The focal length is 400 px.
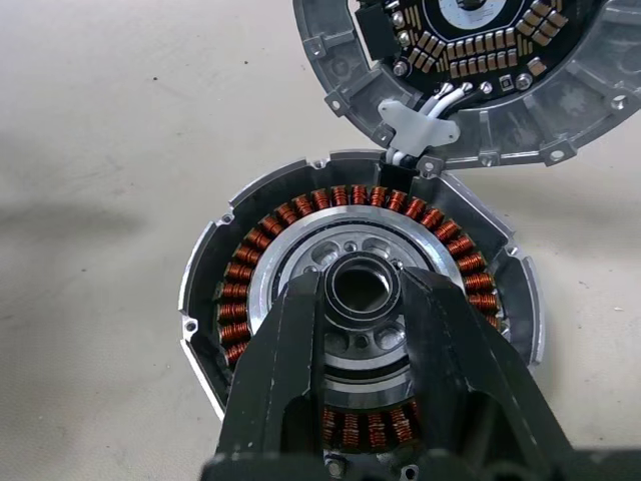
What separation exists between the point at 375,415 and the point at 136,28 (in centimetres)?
22.7

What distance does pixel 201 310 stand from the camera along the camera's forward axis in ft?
0.341

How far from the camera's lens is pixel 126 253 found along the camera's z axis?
0.141 m

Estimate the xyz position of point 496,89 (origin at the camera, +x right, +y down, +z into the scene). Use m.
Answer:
(0.043, -0.038, 0.094)

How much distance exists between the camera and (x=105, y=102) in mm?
182

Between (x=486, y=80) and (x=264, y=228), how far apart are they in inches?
2.73

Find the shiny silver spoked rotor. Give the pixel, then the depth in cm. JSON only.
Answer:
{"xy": [347, 263], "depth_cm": 10.8}

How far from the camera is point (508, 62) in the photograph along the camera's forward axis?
9.0 centimetres

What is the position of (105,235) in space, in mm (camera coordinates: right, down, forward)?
(-79, -3, 146)

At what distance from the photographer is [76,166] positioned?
0.537 ft

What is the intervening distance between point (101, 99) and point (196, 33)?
61 mm

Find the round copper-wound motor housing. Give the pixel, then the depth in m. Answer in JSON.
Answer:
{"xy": [205, 300], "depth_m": 0.106}

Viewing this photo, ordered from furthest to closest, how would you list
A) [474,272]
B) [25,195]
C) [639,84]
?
[25,195]
[474,272]
[639,84]

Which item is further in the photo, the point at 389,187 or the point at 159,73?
the point at 159,73

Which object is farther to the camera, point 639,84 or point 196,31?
point 196,31

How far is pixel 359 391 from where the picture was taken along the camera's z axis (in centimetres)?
9.4

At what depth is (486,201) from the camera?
14.0 centimetres

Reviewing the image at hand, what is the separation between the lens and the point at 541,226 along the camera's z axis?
135mm

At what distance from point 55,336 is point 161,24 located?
0.172 metres
